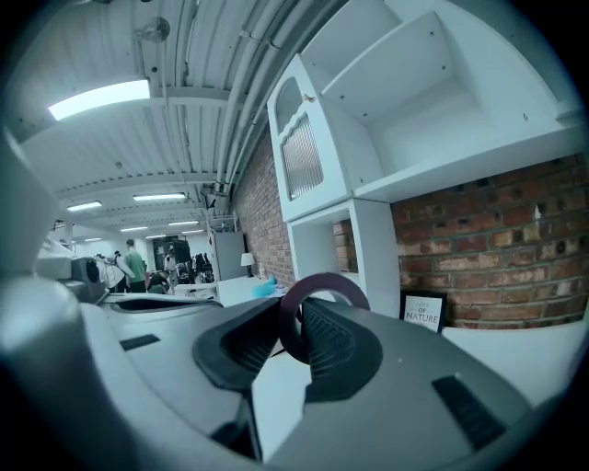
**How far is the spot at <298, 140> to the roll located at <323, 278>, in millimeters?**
~454 mm

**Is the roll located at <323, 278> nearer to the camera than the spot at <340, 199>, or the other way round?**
the roll located at <323, 278>

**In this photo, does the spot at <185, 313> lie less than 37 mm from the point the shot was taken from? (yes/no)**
no

